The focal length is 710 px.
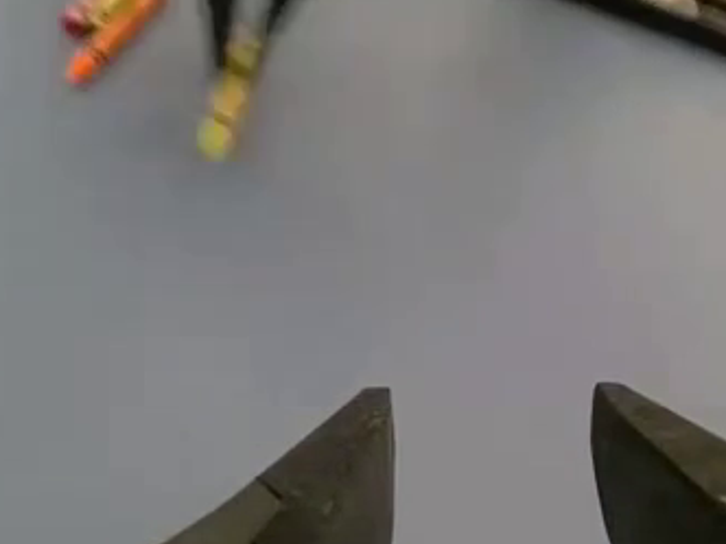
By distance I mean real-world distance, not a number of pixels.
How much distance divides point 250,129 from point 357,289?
98mm

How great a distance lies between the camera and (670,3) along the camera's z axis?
1.607 ft

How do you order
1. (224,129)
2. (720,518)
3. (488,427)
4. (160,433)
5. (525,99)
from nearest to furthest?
(720,518), (160,433), (488,427), (224,129), (525,99)

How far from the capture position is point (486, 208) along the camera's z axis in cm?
34.2

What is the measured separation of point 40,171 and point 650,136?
0.326 meters

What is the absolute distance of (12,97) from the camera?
314mm

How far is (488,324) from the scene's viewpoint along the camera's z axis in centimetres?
30.0

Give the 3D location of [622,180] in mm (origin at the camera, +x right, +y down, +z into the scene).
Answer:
(143, -51, 383)

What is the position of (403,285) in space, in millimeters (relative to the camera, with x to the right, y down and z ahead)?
(18, 6, 301)

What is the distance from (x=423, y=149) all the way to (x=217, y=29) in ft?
0.363

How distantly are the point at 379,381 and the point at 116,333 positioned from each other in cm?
9.6

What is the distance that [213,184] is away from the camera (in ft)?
1.020

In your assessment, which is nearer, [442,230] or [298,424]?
[298,424]

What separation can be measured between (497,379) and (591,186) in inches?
5.62

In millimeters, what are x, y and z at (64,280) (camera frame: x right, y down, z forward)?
(-108, 3, 267)

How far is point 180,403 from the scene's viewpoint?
24.7cm

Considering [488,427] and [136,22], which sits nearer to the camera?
[488,427]

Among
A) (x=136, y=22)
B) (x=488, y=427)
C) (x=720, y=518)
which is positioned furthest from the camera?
(x=136, y=22)

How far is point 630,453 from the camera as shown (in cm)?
8.4

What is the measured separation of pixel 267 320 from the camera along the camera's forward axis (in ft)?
0.905

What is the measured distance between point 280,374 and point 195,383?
30 mm

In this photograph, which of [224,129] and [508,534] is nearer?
[508,534]

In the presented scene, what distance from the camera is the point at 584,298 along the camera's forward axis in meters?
0.322
